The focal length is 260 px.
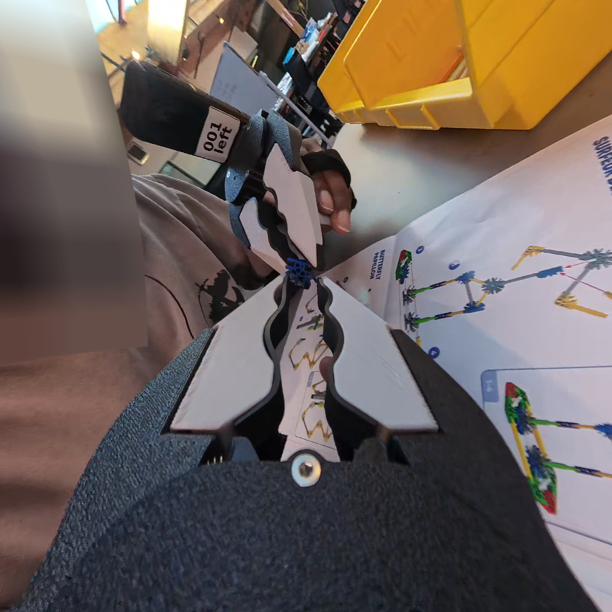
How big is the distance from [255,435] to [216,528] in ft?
0.09

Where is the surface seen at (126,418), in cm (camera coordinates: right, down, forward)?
(-4.6, 2.9, 6.5)

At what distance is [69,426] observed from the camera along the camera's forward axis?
23.8 centimetres

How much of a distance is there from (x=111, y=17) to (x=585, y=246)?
274.68 inches

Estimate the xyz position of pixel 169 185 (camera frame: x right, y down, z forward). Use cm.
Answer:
(-21.6, -19.2, 40.7)

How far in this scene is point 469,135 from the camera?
211 mm

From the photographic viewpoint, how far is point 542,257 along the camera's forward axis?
0.12m

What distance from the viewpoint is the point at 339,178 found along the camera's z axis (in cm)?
22.0

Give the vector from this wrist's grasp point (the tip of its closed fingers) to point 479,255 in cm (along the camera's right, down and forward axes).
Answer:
(10.2, -1.5, -0.1)

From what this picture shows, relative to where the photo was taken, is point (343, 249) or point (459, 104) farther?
point (343, 249)

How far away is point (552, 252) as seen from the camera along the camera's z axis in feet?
0.40

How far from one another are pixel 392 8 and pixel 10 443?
0.54m

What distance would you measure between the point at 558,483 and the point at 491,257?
10.7 cm

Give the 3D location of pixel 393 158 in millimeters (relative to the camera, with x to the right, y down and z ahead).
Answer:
(104, -175, 305)

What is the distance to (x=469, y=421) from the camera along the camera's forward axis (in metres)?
0.07

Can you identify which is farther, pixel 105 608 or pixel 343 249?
pixel 343 249

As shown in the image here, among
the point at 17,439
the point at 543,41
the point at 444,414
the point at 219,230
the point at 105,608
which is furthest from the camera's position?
the point at 219,230

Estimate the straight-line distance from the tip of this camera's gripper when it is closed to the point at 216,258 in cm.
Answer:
25.9

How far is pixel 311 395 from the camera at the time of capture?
22.1 cm

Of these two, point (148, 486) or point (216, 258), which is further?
point (216, 258)

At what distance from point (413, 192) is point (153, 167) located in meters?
6.08

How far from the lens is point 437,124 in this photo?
202mm

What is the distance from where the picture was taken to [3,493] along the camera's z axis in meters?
0.20

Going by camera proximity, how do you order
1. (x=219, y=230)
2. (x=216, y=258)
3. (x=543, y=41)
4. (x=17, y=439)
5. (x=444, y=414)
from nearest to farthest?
(x=444, y=414) → (x=543, y=41) → (x=17, y=439) → (x=216, y=258) → (x=219, y=230)

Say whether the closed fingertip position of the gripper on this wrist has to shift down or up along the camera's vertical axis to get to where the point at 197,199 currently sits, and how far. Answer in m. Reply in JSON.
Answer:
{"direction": "up", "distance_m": 0.155}

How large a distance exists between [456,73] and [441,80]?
0.02m

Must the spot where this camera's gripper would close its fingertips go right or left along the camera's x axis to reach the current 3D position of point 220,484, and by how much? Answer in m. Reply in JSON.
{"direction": "left", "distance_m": 0.016}
